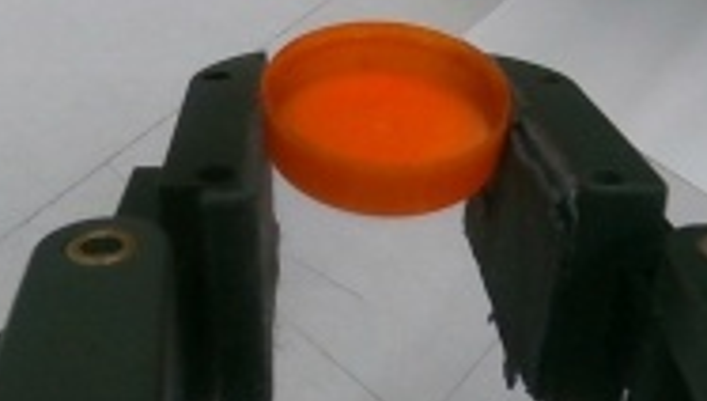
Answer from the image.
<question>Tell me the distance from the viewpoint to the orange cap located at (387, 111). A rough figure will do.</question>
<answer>That's 11 cm.</answer>
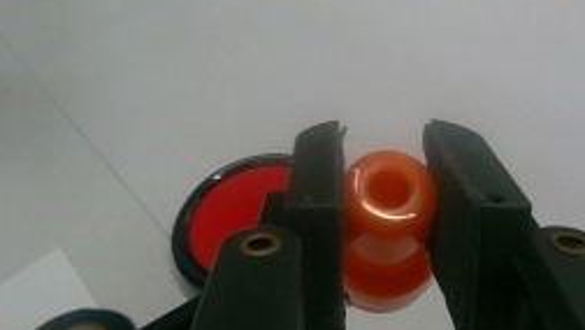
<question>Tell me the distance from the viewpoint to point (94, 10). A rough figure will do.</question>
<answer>That's 38 cm.</answer>
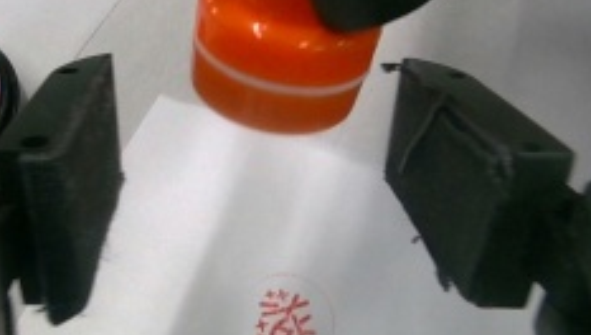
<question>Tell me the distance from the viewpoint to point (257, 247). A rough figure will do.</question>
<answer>That's 15 cm.</answer>
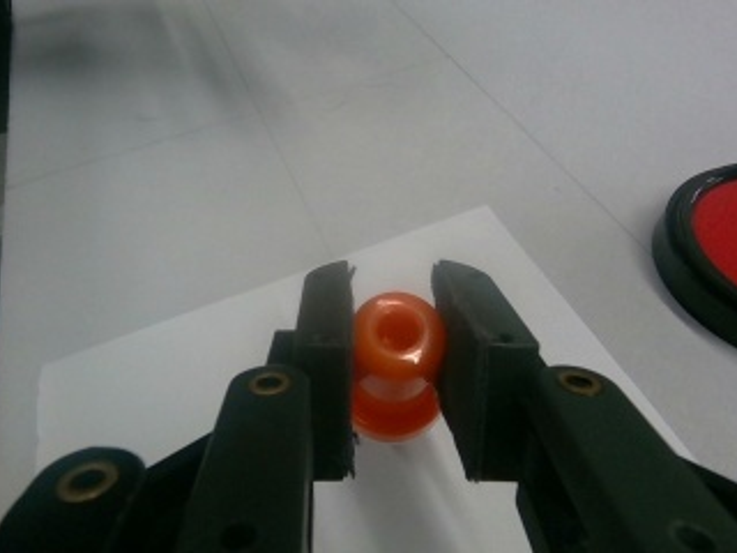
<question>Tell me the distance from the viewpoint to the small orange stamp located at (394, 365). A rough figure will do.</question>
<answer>That's 8 cm.</answer>
